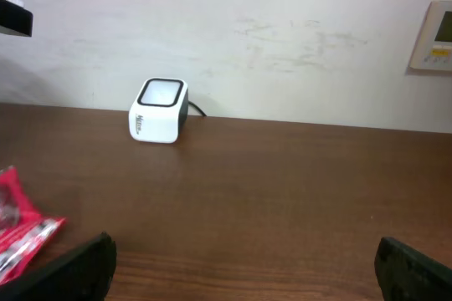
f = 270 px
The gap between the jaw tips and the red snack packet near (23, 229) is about 291 mm.
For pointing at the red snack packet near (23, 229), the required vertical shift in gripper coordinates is down.
